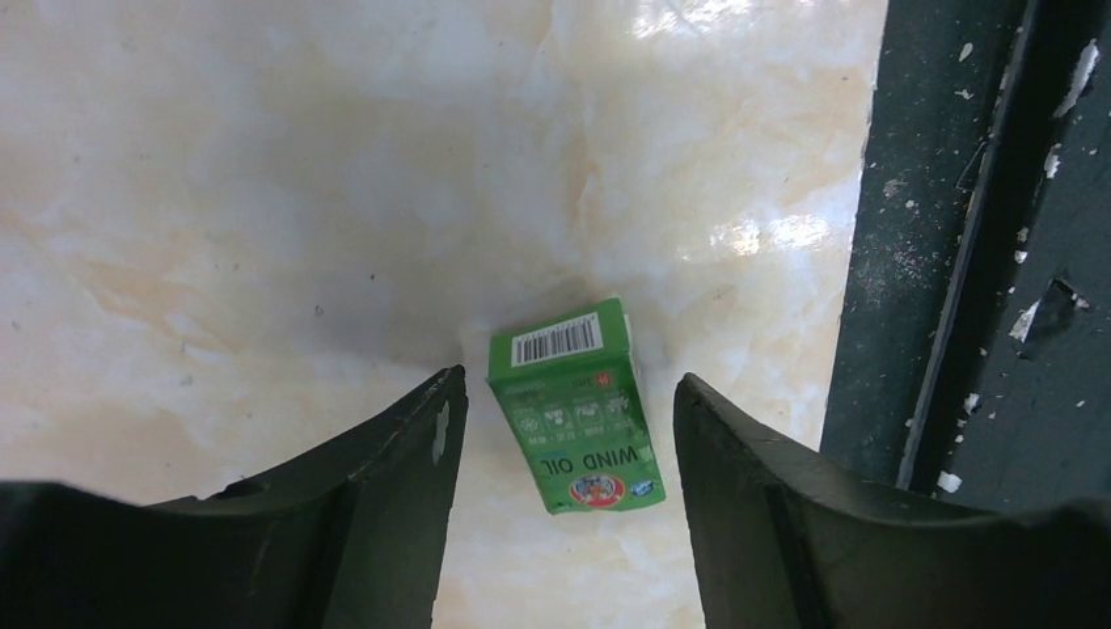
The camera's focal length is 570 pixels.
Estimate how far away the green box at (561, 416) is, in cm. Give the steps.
Actual size ≈ 3.3 cm
Edge pixels: (511, 428), (639, 399)
Size in the image = √((639 - 511)² + (428 - 399)²) = 131 px
Distance from the camera = focal length · actual size / size in the image = 570 · 3.3 / 131 = 14.4 cm
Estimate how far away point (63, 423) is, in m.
0.160
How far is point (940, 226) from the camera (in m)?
0.154
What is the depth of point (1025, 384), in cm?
16.3
